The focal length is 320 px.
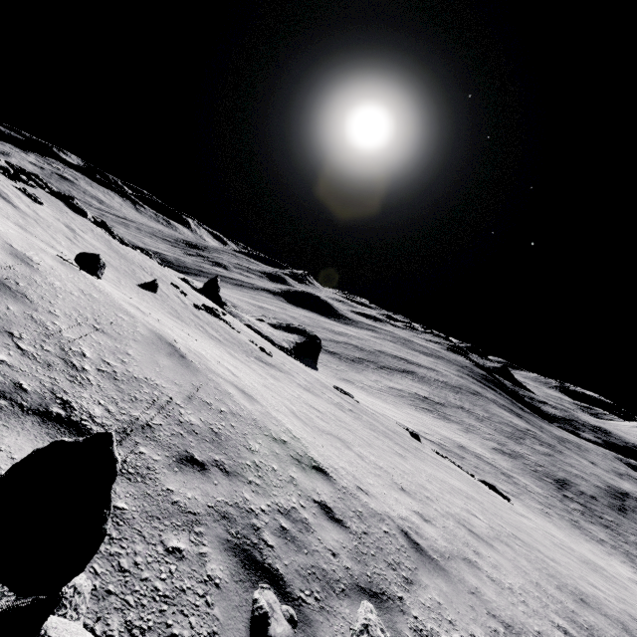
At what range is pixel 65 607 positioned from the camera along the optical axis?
1.81 metres

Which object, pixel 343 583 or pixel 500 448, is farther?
pixel 500 448

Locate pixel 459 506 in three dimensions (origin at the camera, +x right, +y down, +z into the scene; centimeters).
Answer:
(479, 639, 1084)

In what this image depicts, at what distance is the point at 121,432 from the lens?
11.2 feet

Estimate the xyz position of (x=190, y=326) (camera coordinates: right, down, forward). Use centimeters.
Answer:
(-476, 31, 1184)

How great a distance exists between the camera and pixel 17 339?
11.1 ft

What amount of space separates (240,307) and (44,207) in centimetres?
6750

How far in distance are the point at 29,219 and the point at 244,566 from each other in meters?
11.5

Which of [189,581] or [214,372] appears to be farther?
[214,372]

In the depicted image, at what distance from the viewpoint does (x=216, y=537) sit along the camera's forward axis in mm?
3125

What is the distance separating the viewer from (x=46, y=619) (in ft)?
5.41

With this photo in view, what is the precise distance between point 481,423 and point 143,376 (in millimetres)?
65197

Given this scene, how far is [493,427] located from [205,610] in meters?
67.6

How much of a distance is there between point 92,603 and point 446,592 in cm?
554

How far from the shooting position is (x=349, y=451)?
927 cm

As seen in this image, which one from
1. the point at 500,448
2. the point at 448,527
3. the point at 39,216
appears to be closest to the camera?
the point at 448,527

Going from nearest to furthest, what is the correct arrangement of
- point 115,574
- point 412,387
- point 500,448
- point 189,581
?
point 115,574
point 189,581
point 500,448
point 412,387

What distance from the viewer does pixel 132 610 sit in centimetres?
217

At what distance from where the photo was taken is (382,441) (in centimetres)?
1366

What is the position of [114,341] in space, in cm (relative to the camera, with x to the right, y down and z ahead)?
(-308, 35, 482)

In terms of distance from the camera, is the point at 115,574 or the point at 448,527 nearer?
the point at 115,574

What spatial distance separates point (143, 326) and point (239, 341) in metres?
9.96

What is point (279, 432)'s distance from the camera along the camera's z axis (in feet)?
20.0
